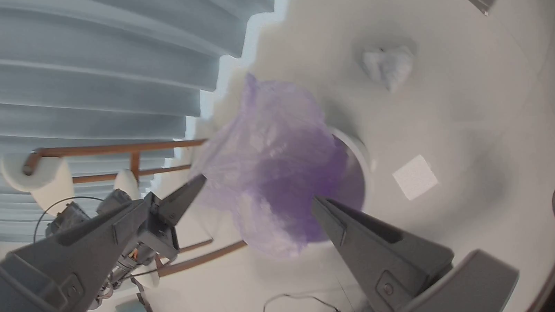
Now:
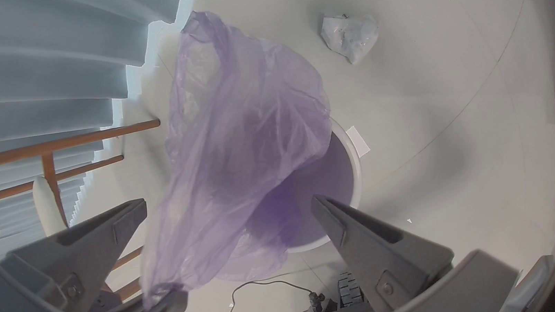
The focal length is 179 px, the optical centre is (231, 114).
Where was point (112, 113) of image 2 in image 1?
[186, 128]
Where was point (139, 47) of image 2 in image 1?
[212, 77]
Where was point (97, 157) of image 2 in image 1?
[168, 163]
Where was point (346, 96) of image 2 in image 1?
[387, 123]
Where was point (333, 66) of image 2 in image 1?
[374, 95]
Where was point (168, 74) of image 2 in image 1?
[235, 99]
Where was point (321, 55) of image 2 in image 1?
[364, 85]
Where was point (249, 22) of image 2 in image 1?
[303, 57]
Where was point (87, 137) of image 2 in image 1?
[167, 144]
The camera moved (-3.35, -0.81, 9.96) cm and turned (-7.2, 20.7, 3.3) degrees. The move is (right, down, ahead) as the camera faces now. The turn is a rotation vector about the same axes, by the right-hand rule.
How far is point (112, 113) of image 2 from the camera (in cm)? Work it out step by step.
Same point in image 1: (186, 128)
Lens distortion: too large to triangulate
Depth ≈ 76.1 cm
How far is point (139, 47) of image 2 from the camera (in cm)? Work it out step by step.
Same point in image 1: (212, 77)
Lens distortion: too large to triangulate
Depth ≈ 57.4 cm
